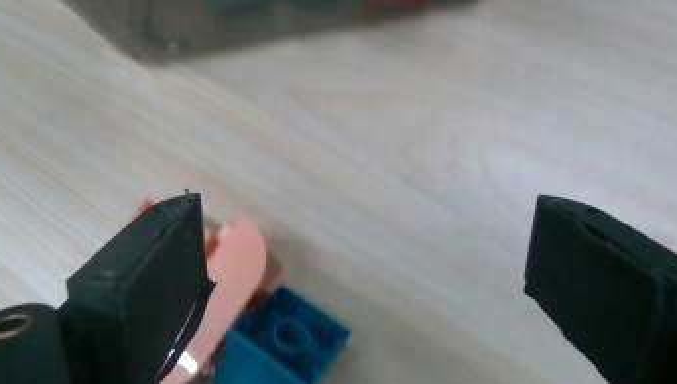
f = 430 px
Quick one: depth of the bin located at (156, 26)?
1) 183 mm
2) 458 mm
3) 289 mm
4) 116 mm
1)
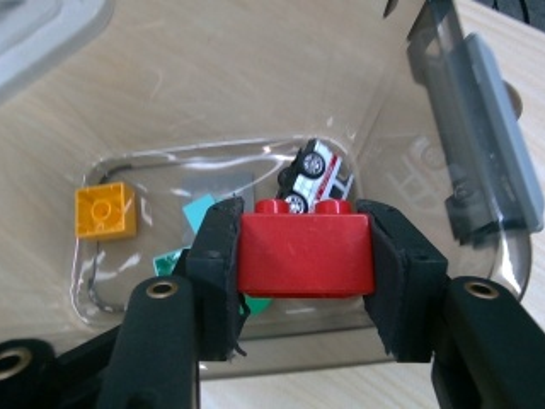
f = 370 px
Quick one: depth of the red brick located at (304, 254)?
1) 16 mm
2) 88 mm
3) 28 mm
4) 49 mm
2)
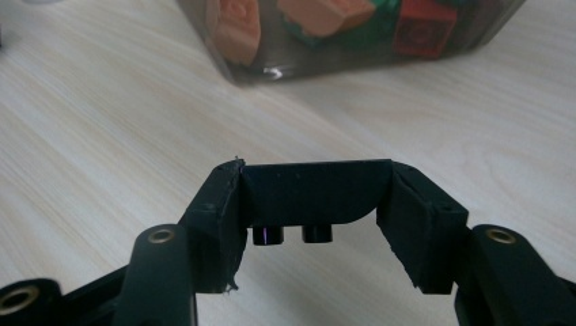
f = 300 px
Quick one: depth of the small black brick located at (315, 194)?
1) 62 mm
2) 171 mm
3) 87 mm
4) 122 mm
3)
